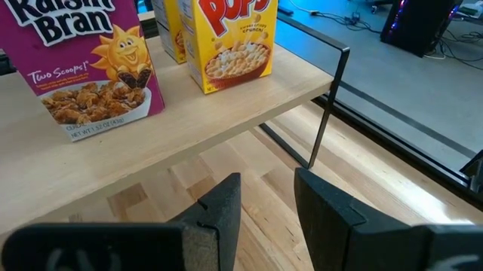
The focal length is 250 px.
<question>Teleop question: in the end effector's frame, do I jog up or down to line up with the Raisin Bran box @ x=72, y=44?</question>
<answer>up</answer>
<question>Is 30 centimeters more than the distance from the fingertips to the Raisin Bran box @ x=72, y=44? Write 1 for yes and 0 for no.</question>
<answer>1</answer>
